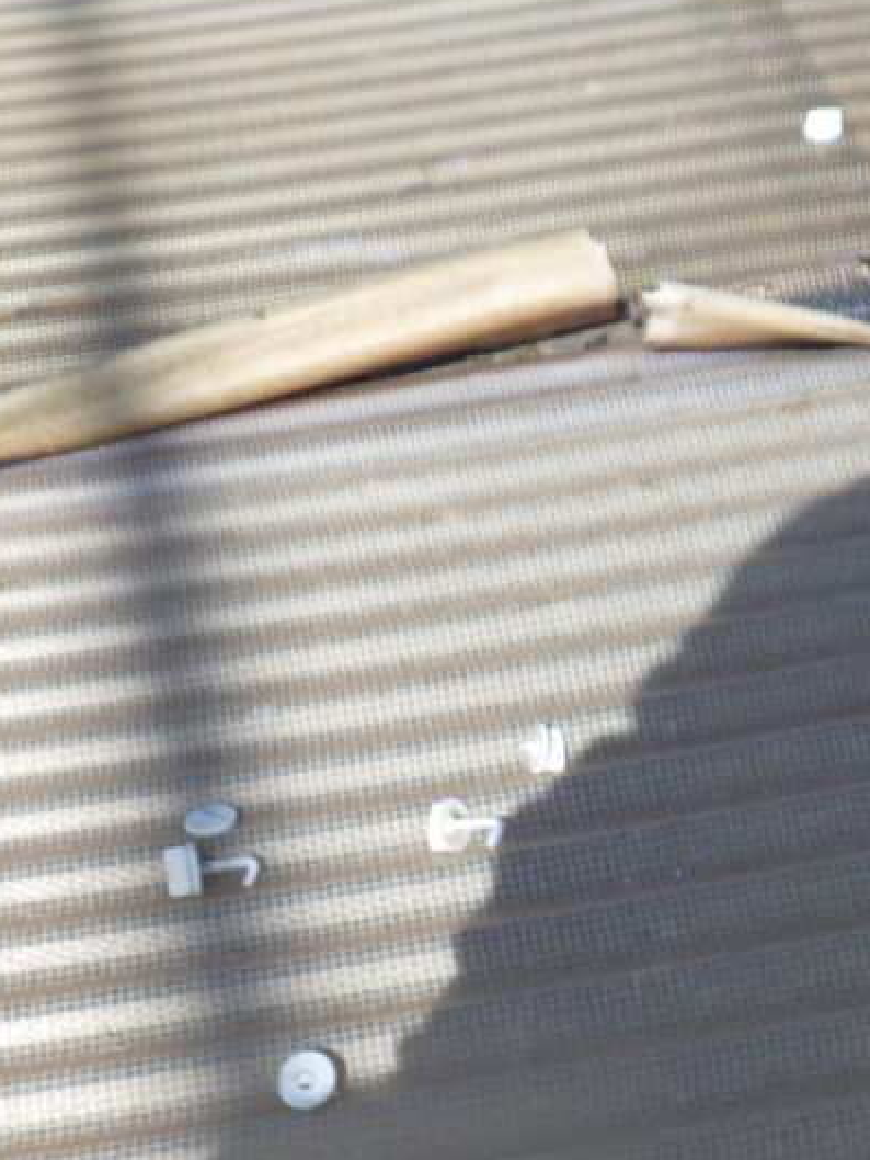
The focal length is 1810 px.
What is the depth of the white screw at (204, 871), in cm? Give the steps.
Opposite edges: (163, 876), (262, 862)
True size ≈ 3.7 cm
Size in pixels = √((262 − 163)² + (876 − 862)²) = 100 px
Distance from the camera = focal length × true size ÷ size in pixels = 1810 × 3.7 ÷ 100 = 67.0 cm
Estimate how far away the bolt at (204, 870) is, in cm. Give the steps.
Opposite edges: (163, 875), (262, 861)
True size ≈ 3.6 cm
Size in pixels = √((262 − 163)² + (875 − 861)²) = 100 px
Distance from the camera = focal length × true size ÷ size in pixels = 1810 × 3.6 ÷ 100 = 65.2 cm
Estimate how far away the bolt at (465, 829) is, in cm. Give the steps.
Opposite edges: (425, 826), (505, 826)
True size ≈ 2.9 cm
Size in pixels = 505 − 425 = 80 px
Distance from the camera = focal length × true size ÷ size in pixels = 1810 × 2.9 ÷ 80 = 65.6 cm
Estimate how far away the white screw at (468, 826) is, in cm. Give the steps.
Opposite edges: (425, 826), (504, 826)
True size ≈ 2.9 cm
Size in pixels = 504 − 425 = 79 px
Distance from the camera = focal length × true size ÷ size in pixels = 1810 × 2.9 ÷ 79 = 66.4 cm
